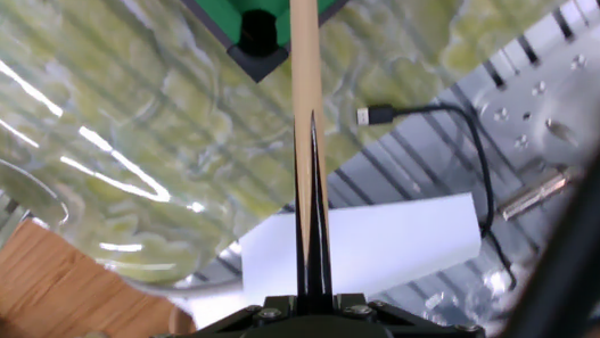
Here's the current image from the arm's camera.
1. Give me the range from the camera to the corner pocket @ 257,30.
Approximately 44.7 cm.
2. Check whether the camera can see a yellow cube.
nope
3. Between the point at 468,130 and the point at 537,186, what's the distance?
9.5 cm or so.
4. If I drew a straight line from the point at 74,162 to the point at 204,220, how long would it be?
Approximately 15.9 cm.
